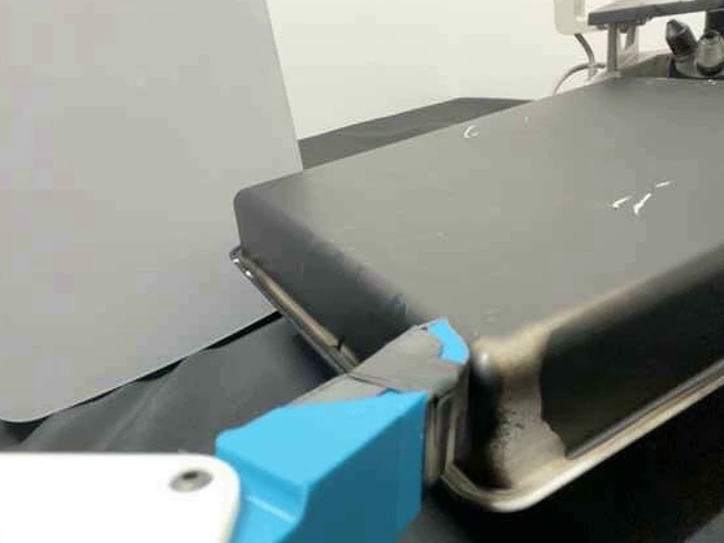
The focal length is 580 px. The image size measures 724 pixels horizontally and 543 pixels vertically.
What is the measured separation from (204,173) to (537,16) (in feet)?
3.464

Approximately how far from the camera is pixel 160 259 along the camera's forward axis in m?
0.386

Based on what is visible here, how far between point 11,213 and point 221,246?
0.125 metres

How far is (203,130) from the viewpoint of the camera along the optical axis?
1.255ft

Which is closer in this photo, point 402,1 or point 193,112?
point 193,112

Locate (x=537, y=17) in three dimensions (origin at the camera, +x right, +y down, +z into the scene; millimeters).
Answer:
(363, -526, 1216)

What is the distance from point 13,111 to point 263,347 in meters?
0.198

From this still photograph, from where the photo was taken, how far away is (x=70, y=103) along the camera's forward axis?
33.7 cm

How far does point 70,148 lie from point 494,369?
0.960ft

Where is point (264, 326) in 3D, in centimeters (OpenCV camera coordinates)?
(-7.1, 4.0, 42.0)

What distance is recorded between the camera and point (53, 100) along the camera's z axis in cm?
33.3

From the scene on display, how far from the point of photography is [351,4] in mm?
1294

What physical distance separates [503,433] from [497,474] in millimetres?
12

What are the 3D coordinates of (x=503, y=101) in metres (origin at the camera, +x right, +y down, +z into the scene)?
(0.321, -0.385, 1.324)

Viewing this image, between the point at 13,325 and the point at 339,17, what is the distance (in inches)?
44.26

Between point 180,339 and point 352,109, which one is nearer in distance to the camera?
point 180,339

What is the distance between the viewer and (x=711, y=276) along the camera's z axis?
0.628 ft

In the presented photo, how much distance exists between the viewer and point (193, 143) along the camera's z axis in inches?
14.98

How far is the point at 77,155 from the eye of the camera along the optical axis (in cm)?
34.5

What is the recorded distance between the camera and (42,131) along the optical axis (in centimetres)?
33.3
